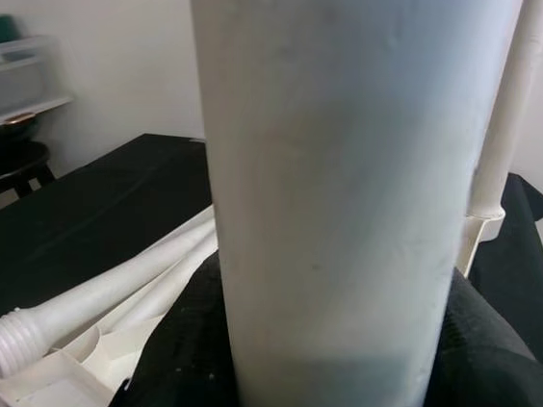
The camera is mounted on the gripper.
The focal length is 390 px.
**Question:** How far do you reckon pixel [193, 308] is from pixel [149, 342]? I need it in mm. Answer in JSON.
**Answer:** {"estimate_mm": 9}

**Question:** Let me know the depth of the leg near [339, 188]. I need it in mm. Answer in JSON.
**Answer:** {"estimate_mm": 50}

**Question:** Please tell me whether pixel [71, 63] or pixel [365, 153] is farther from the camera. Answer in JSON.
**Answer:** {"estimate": "pixel [71, 63]"}

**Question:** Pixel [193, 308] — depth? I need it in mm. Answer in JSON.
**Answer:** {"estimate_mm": 66}

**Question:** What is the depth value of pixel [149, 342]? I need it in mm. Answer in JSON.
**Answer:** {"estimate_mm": 64}

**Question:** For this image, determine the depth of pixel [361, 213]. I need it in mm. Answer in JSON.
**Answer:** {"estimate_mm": 51}

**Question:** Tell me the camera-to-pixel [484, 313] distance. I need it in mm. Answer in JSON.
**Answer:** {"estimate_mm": 62}

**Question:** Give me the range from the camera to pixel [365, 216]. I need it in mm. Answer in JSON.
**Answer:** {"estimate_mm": 51}

